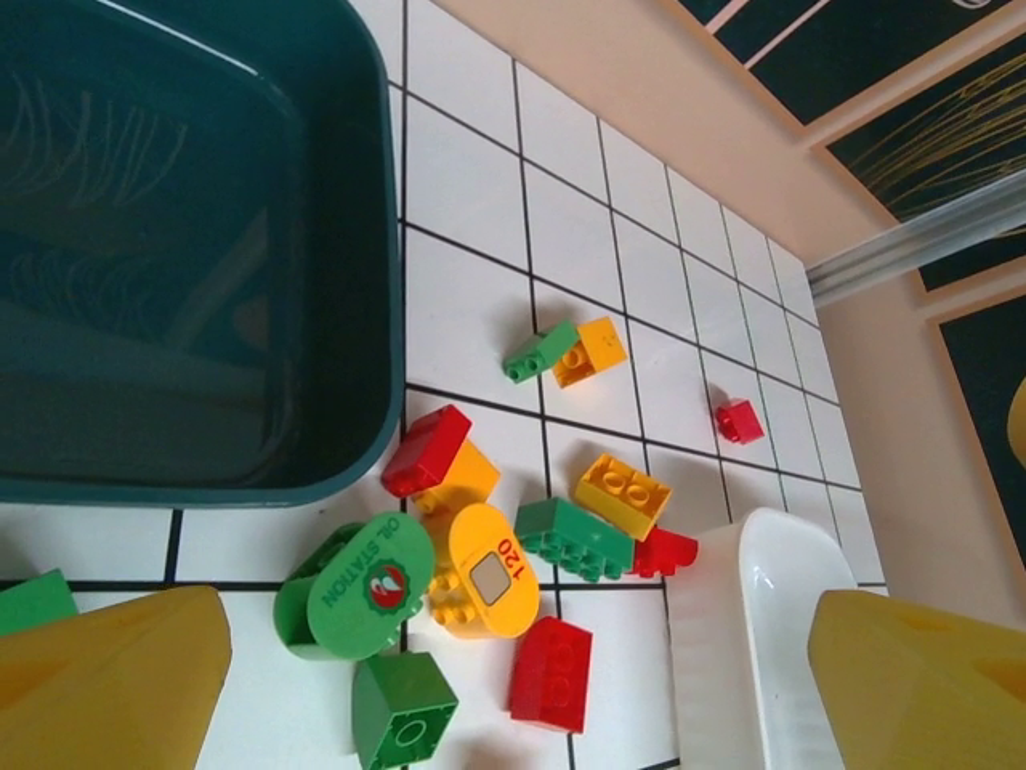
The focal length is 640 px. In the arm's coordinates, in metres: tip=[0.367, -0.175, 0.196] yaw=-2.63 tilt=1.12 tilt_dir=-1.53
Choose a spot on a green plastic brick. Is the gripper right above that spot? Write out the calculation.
Green plastic brick: pixel (557, 530)
Where the gripper would land: (153, 668)
Offset right in the image ~ 0.167 m
Offset up in the image ~ 0.070 m
Image right, in the arm's axes = (cos(yaw), sin(yaw)) = (cos(-2.63), sin(-2.63)) = (-0.872, -0.490)
Image up, in the arm's axes = (-sin(yaw), cos(yaw)) = (0.490, -0.872)
Move = offset right * image right + offset up * image up = 0.167 * (-0.872, -0.490) + 0.070 * (0.490, -0.872) = (-0.111, -0.143) m
New position = tip + move = (0.367, -0.175) + (-0.111, -0.143) = (0.256, -0.318) m
Length of the move = sqrt((-0.111)**2 + (-0.143)**2) = 0.181 m
Lined up (within 0.02 m)? 0.181 >= 0.02, so no
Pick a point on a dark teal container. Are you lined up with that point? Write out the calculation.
Dark teal container: pixel (201, 321)
Where the gripper would land: (153, 668)
Offset right in the image ~ -0.014 m (measured in the arm's xy plane; from this camera angle, the point appears right of the landing spot)
Offset up in the image ~ 0.133 m
Image right, in the arm's axes = (cos(yaw), sin(yaw)) = (cos(-2.63), sin(-2.63)) = (-0.872, -0.490)
Image up, in the arm's axes = (-sin(yaw), cos(yaw)) = (0.490, -0.872)
Move = offset right * image right + offset up * image up = -0.014 * (-0.872, -0.490) + 0.133 * (0.490, -0.872) = (0.077, -0.109) m
New position = tip + move = (0.367, -0.175) + (0.077, -0.109) = (0.444, -0.284) m
Length of the move = sqrt(0.077**2 + (-0.109)**2) = 0.133 m
Lined up (within 0.02 m)? 0.133 >= 0.02, so no
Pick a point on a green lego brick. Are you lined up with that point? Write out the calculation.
Green lego brick: pixel (404, 701)
Where the gripper would land: (153, 668)
Offset right in the image ~ 0.085 m
Offset up in the image ~ -0.010 m
Image right, in the arm's axes = (cos(yaw), sin(yaw)) = (cos(-2.63), sin(-2.63)) = (-0.872, -0.490)
Image up, in the arm's axes = (-sin(yaw), cos(yaw)) = (0.490, -0.872)
Move = offset right * image right + offset up * image up = 0.085 * (-0.872, -0.490) + (-0.010) * (0.490, -0.872) = (-0.079, -0.033) m
New position = tip + move = (0.367, -0.175) + (-0.079, -0.033) = (0.288, -0.208) m
Length of the move = sqrt((-0.079)**2 + (-0.033)**2) = 0.086 m
Lined up (within 0.02 m)? 0.086 >= 0.02, so no
